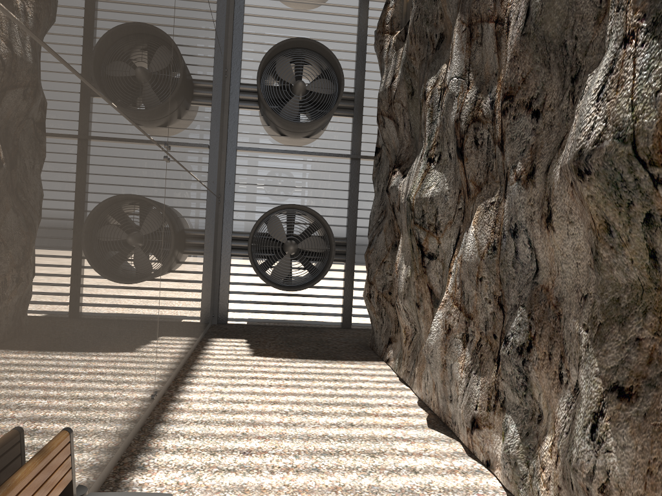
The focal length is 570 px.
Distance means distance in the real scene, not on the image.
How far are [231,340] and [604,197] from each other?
774 cm

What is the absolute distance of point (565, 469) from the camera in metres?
3.34

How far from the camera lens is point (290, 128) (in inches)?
427

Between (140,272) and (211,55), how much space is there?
5.15 meters

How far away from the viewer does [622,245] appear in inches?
117

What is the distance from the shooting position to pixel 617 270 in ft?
10.0

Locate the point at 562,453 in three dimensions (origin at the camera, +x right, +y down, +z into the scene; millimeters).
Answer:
(1369, 1215, 3395)

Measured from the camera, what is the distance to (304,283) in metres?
10.9

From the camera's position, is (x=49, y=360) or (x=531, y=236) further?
(x=531, y=236)

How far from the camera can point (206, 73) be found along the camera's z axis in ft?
27.2

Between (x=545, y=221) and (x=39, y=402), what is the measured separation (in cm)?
314

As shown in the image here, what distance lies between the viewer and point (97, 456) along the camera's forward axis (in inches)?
145

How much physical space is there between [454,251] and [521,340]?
1816mm

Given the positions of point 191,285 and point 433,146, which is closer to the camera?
point 433,146

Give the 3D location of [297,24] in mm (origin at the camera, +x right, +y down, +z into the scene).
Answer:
(-706, -4659, 11923)

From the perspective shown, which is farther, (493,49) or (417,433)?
(417,433)

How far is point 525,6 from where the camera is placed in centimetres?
423

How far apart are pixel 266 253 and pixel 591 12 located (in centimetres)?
892

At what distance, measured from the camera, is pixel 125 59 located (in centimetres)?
384

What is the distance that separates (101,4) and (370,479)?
3.64m

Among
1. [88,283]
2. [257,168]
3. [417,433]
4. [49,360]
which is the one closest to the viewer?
[49,360]

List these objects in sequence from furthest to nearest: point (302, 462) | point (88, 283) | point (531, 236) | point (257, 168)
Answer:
point (257, 168)
point (302, 462)
point (531, 236)
point (88, 283)

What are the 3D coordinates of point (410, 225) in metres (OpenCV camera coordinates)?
(0.93, -0.27, 6.65)
